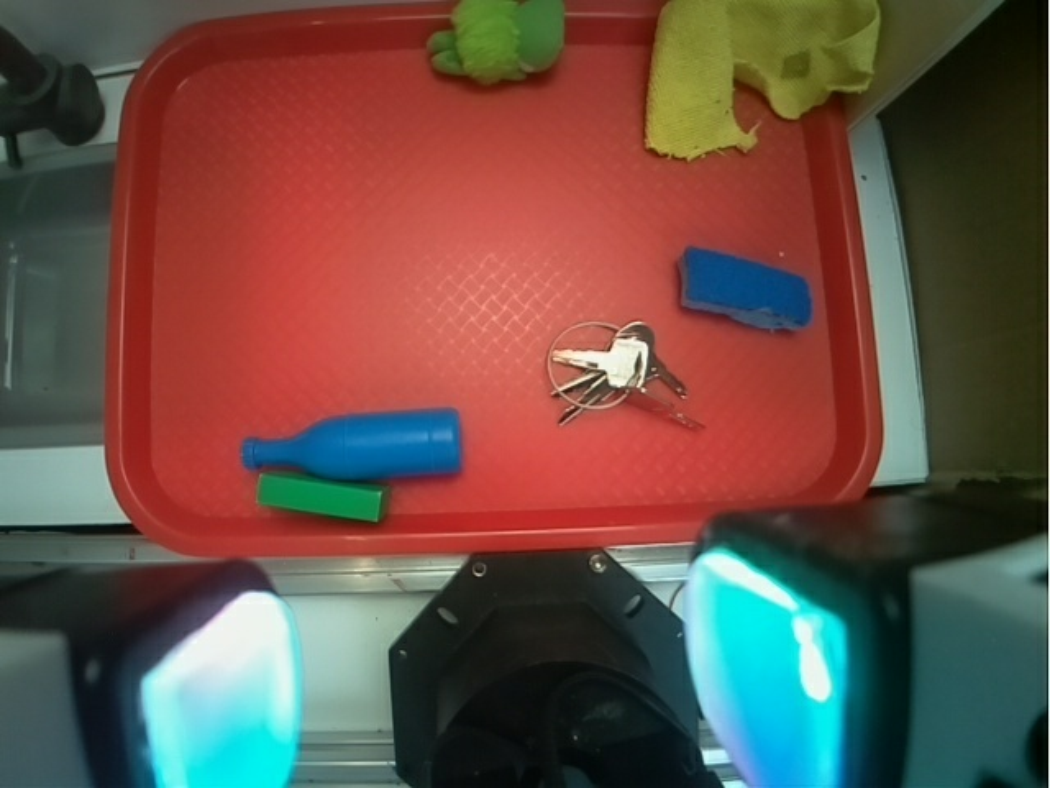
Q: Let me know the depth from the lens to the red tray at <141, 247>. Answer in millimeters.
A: 281mm.
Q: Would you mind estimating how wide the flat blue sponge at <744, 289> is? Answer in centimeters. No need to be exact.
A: 3cm.
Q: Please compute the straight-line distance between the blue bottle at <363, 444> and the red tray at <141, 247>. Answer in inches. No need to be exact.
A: 7in.
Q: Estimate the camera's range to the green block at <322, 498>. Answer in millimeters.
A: 256mm.
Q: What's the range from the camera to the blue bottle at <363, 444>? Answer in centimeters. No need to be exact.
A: 25cm.
